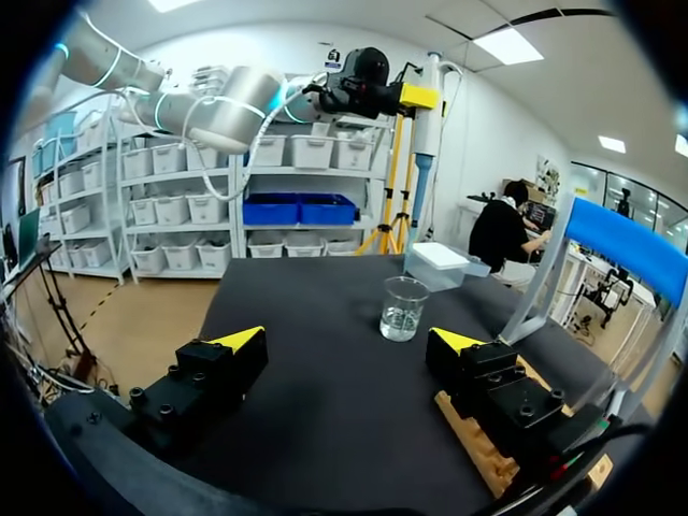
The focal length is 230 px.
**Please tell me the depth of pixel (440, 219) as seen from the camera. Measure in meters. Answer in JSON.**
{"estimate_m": 2.615}

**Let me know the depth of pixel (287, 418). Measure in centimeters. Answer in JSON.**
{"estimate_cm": 18.5}

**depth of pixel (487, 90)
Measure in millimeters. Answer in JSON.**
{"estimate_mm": 2112}

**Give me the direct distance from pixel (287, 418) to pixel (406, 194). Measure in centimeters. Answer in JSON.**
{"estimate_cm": 191.5}

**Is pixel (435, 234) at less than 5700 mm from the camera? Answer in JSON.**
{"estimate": true}

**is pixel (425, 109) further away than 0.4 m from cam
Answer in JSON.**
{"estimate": false}

